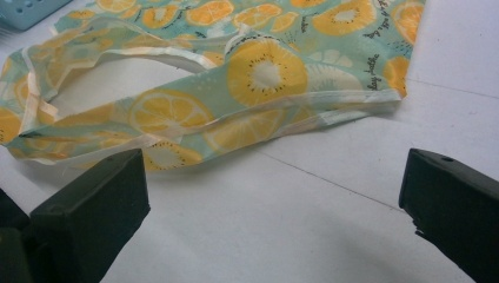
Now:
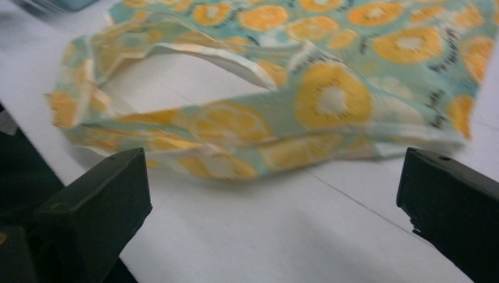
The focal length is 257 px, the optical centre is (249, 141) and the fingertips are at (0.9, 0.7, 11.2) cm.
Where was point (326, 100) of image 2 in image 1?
[260, 75]
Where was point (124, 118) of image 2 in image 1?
[61, 121]
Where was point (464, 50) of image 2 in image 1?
[395, 15]
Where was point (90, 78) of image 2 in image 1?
[33, 91]
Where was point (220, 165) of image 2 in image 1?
[165, 155]
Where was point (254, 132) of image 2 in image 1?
[194, 117]
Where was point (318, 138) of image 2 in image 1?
[261, 115]
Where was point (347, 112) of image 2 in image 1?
[283, 84]
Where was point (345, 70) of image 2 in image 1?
[277, 45]
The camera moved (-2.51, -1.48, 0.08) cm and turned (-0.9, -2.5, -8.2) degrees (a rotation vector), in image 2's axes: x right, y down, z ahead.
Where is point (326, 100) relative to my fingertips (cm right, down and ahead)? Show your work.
In image 1: (260, 75)
Lens distortion: small
Corrected for the turn = (260, 75) rotated by (0.9, 2.5, 8.2) degrees = (281, 74)
Disparity in x = 281 − 326 = -45 px
Pixels from centre = 281 − 249 = 32 px
Depth = (focal length × move right − pixels from centre × move ahead) ÷ disparity = (257 × (-2.51) − 32 × 0.08) ÷ (-45) = (-645.07 − 2.56) ÷ (-45) = -647.63 ÷ (-45) = 14.4 cm
Right of the camera = (x − centre x) × depth ÷ focal length = (326 − 249) × 14.4 ÷ 257 = 4.3 cm
Down from the camera = (y − centre y) × depth ÷ focal length = (100 − 141) × 14.4 ÷ 257 = -2.3 cm
Offset = (right, down, depth) − fingertips = (4.3, -2.3, 14.4) − (0.9, 0.7, 11.2) = (3.4, -3.0, 3.2) cm
Would closing now pinch that exact spot? no
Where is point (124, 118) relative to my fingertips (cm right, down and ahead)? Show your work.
In image 1: (61, 121)
Lens distortion: small
Corrected for the turn = (61, 121) rotated by (0.9, 2.5, 8.2) degrees = (82, 92)
Disparity in x = 82 − 124 = -42 px
Pixels from centre = 82 − 249 = -167 px
Depth = (focal length × move right − pixels from centre × move ahead) ÷ disparity = (257 × (-2.51) − (-167) × 0.08) ÷ (-42) = (-645.07 − (-13.36)) ÷ (-42) = -631.71 ÷ (-42) = 15.0 cm
Right of the camera = (x − centre x) × depth ÷ focal length = (124 − 249) × 15.0 ÷ 257 = -7.3 cm
Down from the camera = (y − centre y) × depth ÷ focal length = (118 − 141) × 15.0 ÷ 257 = -1.3 cm
Offset = (right, down, depth) − fingertips = (-7.3, -1.3, 15.0) − (0.9, 0.7, 11.2) = (-8.2, -2.0, 3.8) cm
Would closing now pinch that exact spot? no
